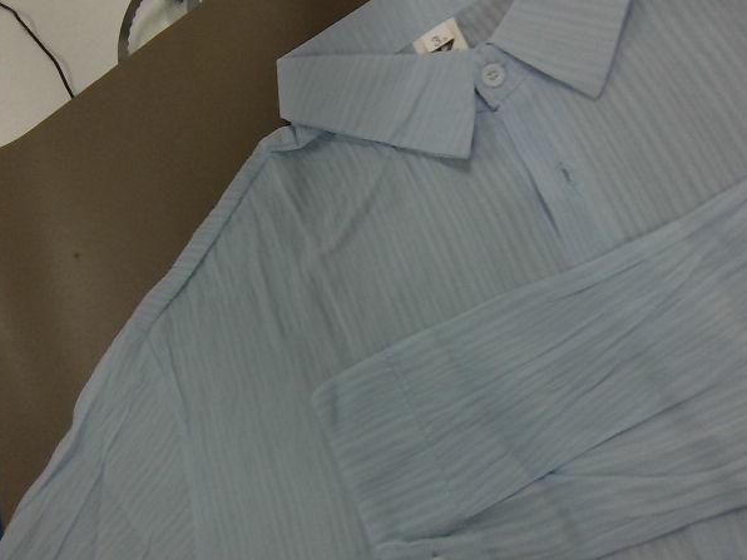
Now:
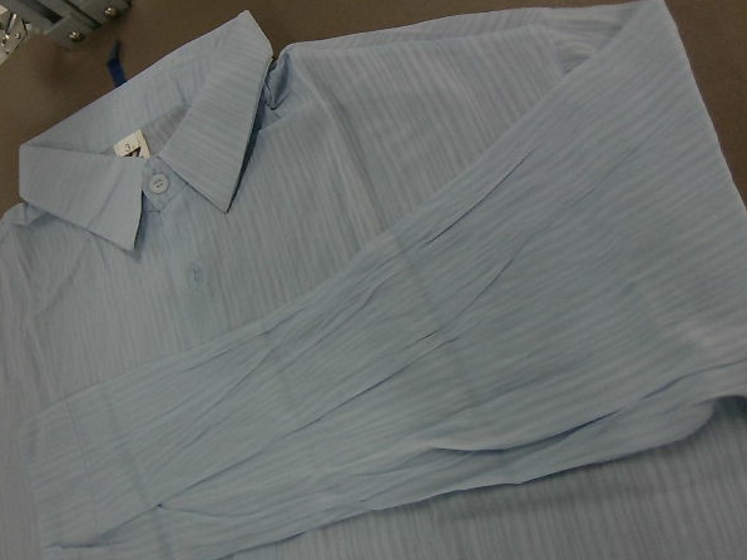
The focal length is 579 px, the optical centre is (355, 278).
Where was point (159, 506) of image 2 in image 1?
[555, 473]
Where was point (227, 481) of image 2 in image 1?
[665, 431]
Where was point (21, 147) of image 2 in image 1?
[279, 61]
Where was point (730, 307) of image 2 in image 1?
out of view
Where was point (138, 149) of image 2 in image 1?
[451, 42]
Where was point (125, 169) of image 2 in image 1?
[437, 66]
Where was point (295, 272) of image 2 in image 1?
[723, 156]
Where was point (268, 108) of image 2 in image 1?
out of view
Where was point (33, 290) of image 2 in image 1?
[311, 225]
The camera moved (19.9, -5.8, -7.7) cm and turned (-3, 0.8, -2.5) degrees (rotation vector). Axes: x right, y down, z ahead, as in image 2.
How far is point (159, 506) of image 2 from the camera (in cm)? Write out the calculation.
Same point in image 1: (555, 473)
Lens distortion: small
With the camera's turn undone = (555, 473) rotated by (3, -0.8, 2.5) degrees = (535, 447)
Parallax in x = 535 − 159 = 376 px
Pixels from centre = 535 − 355 = 180 px
Depth = (focal length × move right − pixels from centre × move ahead) ÷ parallax = (579 × 19.9 − 180 × (-7.7)) ÷ 376 = (11522.1 − (-1386)) ÷ 376 = 12908.1 ÷ 376 = 34.3 cm
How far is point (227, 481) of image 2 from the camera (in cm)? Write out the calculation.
Same point in image 1: (665, 431)
Lens distortion: small
With the camera's turn undone = (665, 431) rotated by (3, -0.8, 2.5) degrees = (645, 411)
Parallax in x = 645 − 227 = 418 px
Pixels from centre = 645 − 355 = 290 px
Depth = (focal length × move right − pixels from centre × move ahead) ÷ parallax = (579 × 19.9 − 290 × (-7.7)) ÷ 418 = (11522.1 − (-2233)) ÷ 418 = 13755.1 ÷ 418 = 32.9 cm
